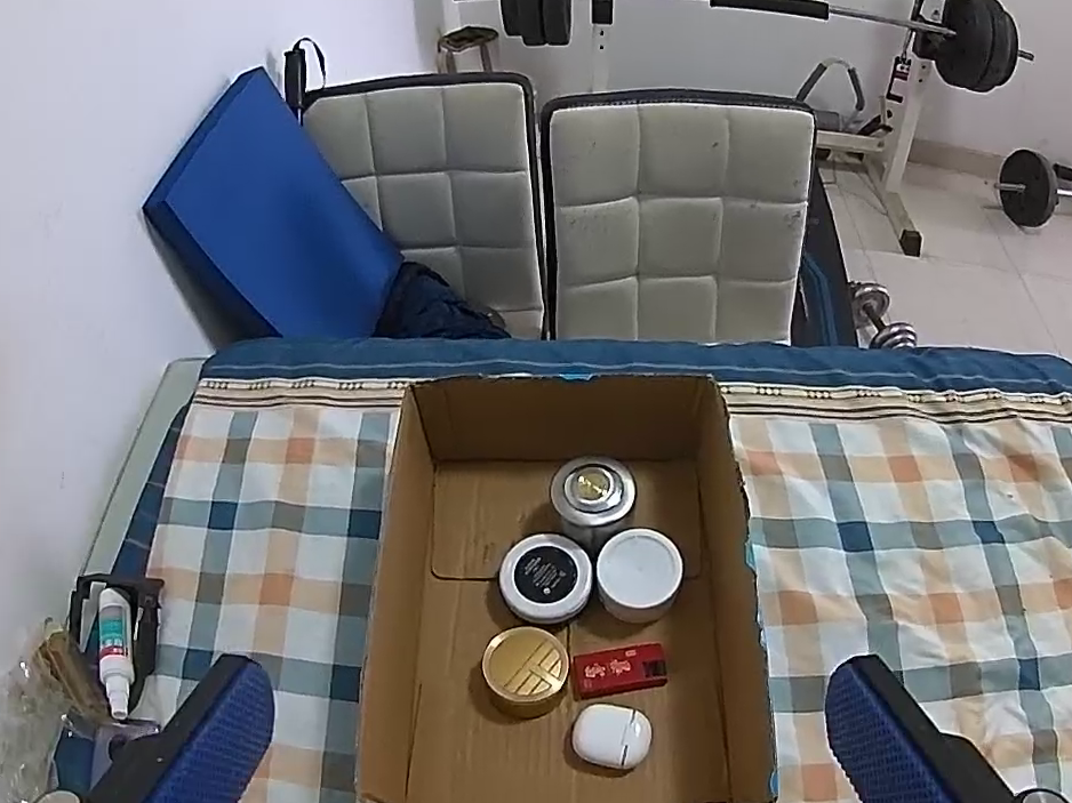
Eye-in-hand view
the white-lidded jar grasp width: 0.068 m
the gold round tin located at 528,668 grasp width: 0.066 m
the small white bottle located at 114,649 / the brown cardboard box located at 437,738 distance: 0.303 m
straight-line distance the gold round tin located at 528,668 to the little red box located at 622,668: 0.073 m
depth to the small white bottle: 0.517 m
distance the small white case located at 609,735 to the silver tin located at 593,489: 0.191 m
